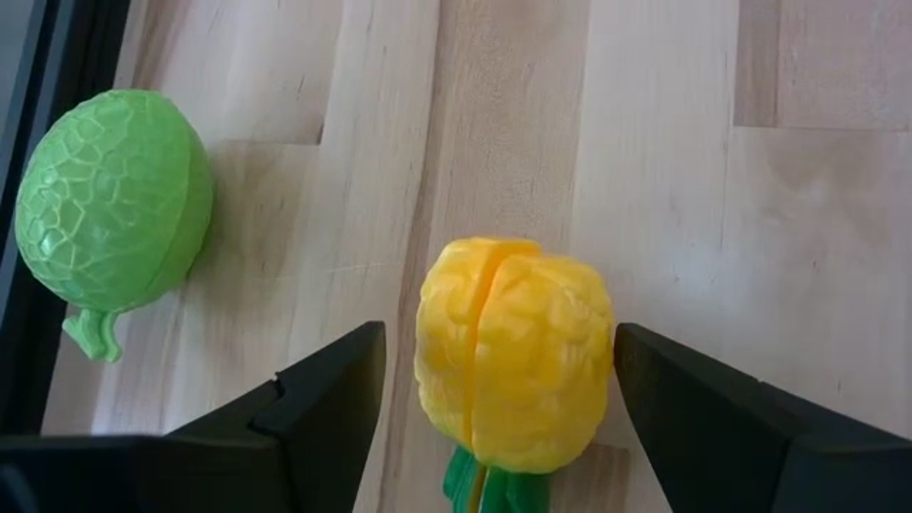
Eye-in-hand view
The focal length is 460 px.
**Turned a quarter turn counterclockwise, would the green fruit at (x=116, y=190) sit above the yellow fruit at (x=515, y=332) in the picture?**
no

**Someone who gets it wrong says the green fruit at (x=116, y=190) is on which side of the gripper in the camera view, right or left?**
right

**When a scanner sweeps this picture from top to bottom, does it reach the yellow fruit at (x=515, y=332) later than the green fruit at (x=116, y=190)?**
yes

